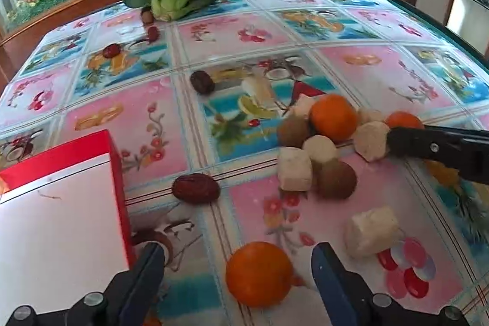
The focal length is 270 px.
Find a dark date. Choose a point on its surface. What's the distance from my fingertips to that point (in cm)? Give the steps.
Where the fingertips would meet: at (236, 249), depth ~ 13.1 cm
Dark date: at (195, 188), depth ~ 15.9 cm
Forward = object depth - fingertip depth = 15.9 - 13.1 = 2.8 cm
Right of the fingertips ~ -2.5 cm
Down from the fingertips ~ -3.0 cm
Distance = sqrt(forward**2 + right**2 + down**2) = sqrt(2.8**2 + (-2.5)**2 + (-3.0)**2) = 4.8 cm
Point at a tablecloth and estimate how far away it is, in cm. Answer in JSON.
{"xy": [369, 69], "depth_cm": 24.5}
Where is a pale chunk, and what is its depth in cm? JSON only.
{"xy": [371, 231], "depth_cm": 12.1}
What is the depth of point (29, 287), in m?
0.13
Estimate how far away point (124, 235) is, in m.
0.13
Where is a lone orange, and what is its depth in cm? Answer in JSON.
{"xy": [259, 273], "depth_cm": 11.3}
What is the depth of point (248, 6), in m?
0.37
